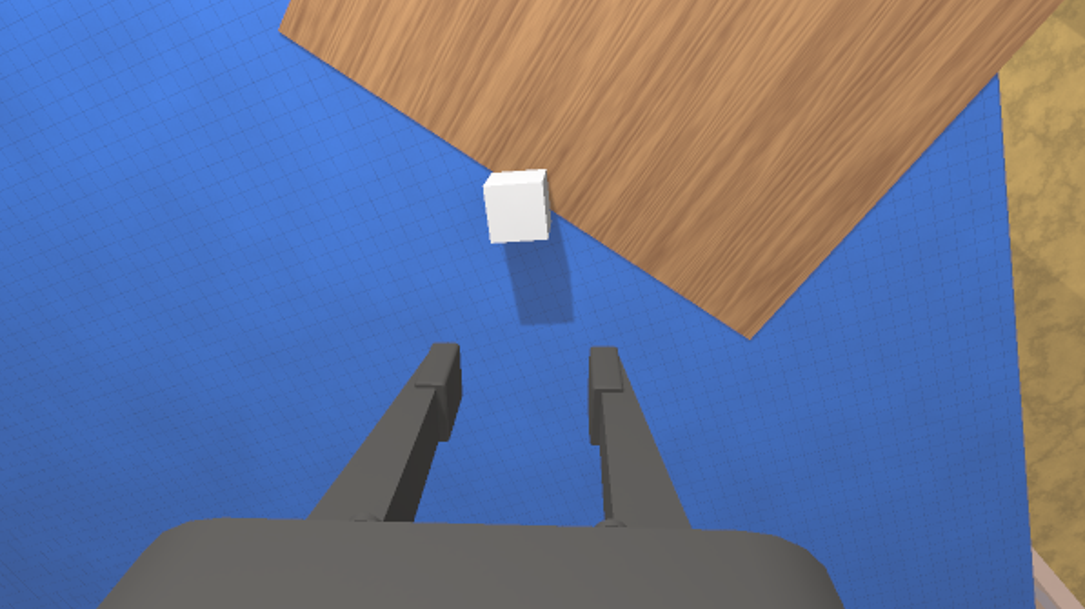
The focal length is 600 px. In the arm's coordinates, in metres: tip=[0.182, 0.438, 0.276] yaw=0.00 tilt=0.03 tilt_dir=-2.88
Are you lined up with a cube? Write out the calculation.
Cube: pixel (517, 206)
Where the gripper would land: (557, 192)
Gap right in the picture ≈ -0.018 m
Gap up in the picture ≈ 0.000 m
Picture right, in the arm's axes = (cos(yaw), sin(yaw)) = (cos(0.00), sin(0.00)) = (1.000, 0.000)
Picture up, in the arm's axes = (-sin(yaw), cos(yaw)) = (0.000, 1.000)
Move = gap right × picture right + gap up × picture up = -0.018 × (1.000, 0.000) + 0.000 × (0.000, 1.000) = (-0.018, 0.000) m
Goal = tip + move = (0.182, 0.438) + (-0.018, 0.000) = (0.164, 0.438) m
Length of the move = √((-0.018)² + 0.000²) = 0.018 m
Lined up (within 0.02 m)? 0.018 < 0.02, so yes
